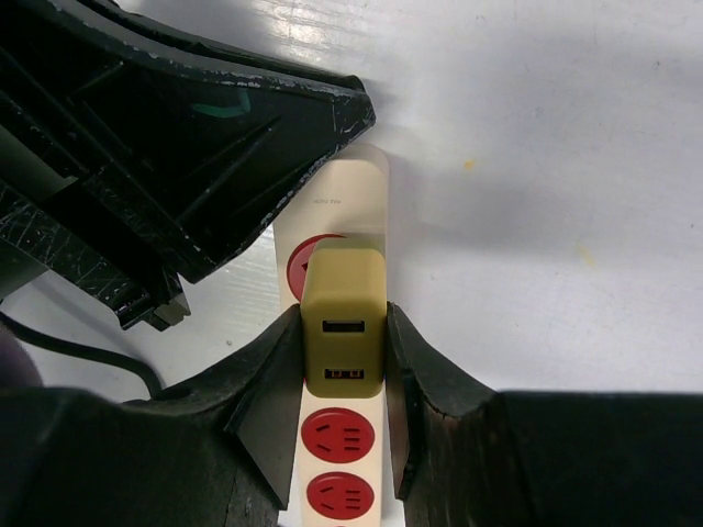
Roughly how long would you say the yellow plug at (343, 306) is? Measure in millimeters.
56 millimeters.
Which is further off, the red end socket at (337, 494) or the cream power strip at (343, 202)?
The red end socket.
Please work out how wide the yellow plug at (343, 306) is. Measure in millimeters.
25 millimeters.
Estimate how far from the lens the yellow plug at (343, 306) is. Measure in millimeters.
131 millimeters.
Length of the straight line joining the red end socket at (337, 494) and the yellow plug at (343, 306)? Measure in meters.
0.140 meters.
